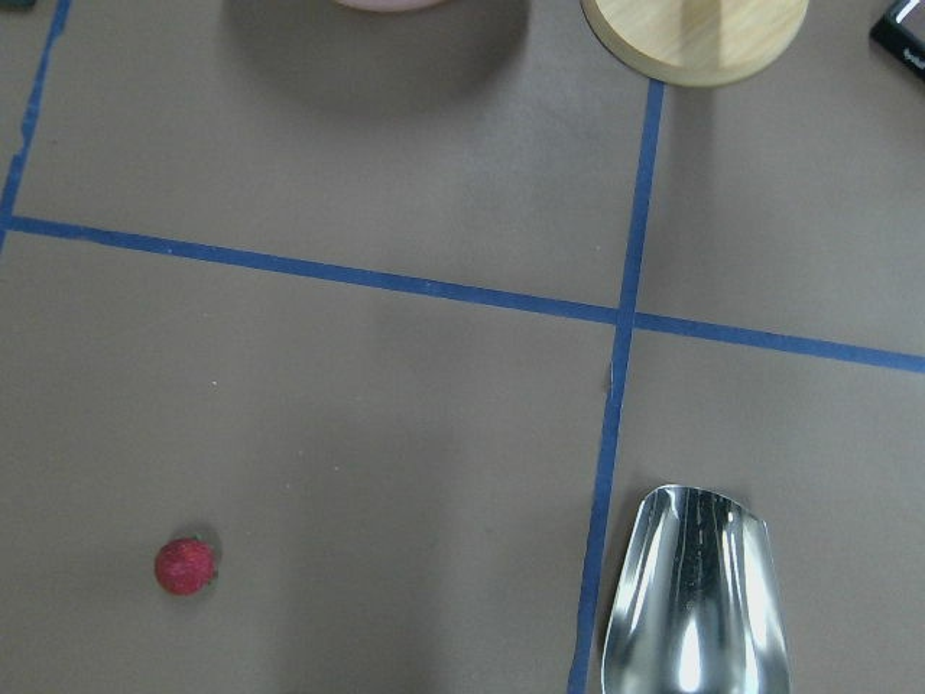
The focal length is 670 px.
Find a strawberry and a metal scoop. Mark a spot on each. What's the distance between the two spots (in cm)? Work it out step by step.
Strawberry: pixel (184, 564), depth ~ 36.8 cm
Metal scoop: pixel (695, 628), depth ~ 36.4 cm
Offset in the image plane ~ 28.3 cm
Depth offset = 36.8 - 36.4 = 0.4 cm
Distance = sqrt(offset in the image plane**2 + depth offset**2) = sqrt(28.3**2 + 0.4**2) = 28.3 cm
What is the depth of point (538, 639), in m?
0.382
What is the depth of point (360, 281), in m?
0.416
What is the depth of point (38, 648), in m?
0.385
